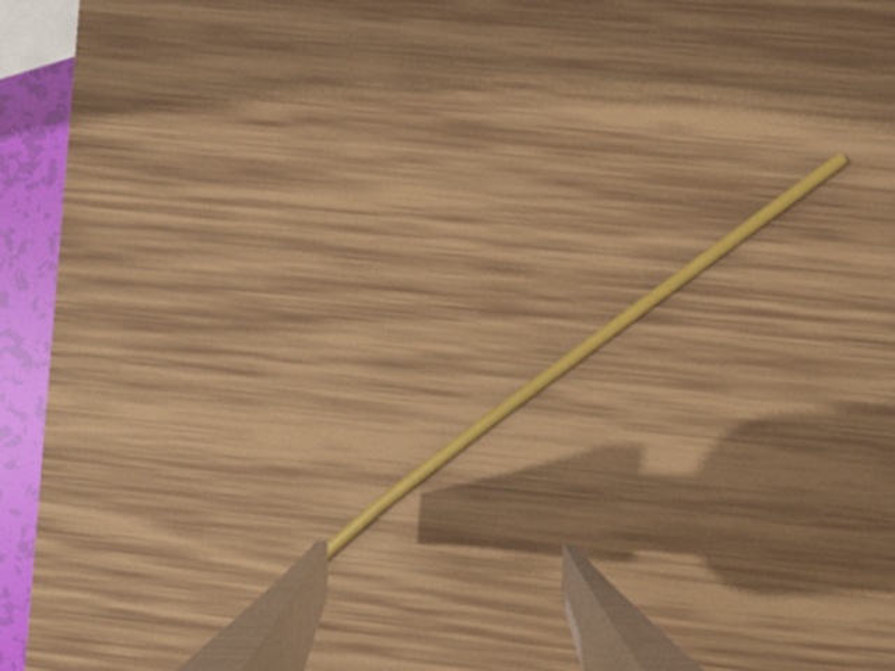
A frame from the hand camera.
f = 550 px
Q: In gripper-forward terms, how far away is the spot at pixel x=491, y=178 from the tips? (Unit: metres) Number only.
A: 0.037
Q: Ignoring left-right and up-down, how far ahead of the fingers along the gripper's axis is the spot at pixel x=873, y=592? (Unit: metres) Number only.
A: 0.022
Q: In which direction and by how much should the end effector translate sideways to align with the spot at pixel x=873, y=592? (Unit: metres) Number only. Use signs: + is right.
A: 0.146
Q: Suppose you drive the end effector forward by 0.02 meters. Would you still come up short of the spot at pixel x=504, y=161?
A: Yes
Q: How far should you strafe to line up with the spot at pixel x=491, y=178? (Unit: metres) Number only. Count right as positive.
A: 0.016
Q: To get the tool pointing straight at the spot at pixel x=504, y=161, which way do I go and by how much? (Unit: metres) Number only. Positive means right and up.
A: [0.020, 0.127]
